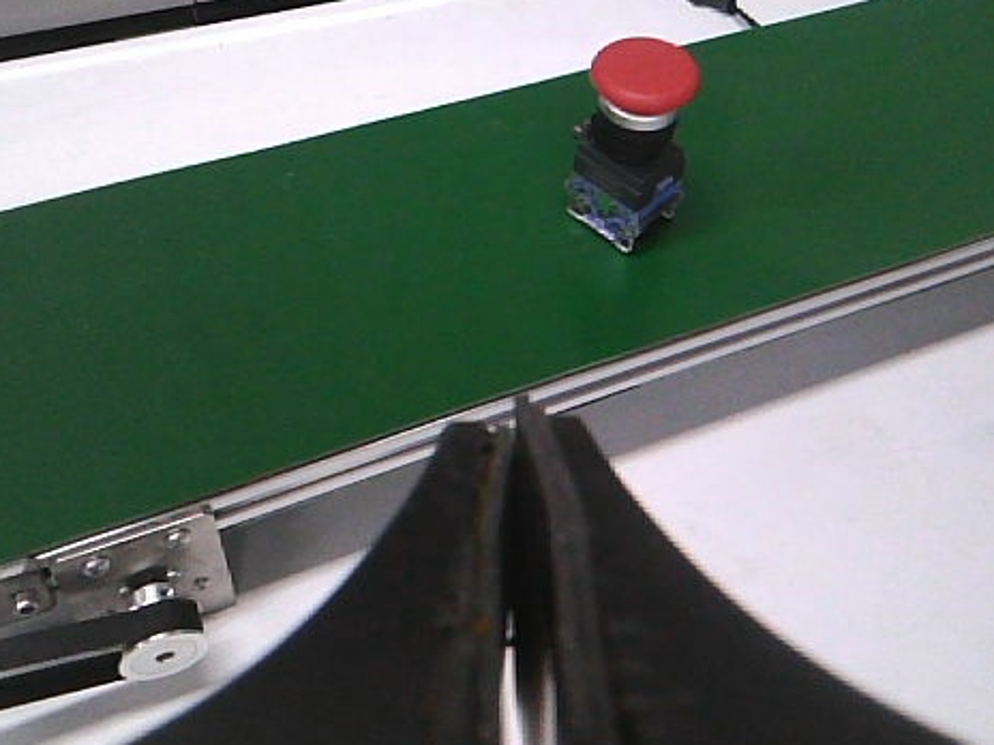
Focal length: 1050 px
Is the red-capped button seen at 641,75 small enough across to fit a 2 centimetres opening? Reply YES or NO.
NO

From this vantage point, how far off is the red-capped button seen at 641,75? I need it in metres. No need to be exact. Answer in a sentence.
The distance from the camera to the red-capped button seen at 641,75 is 0.35 metres.

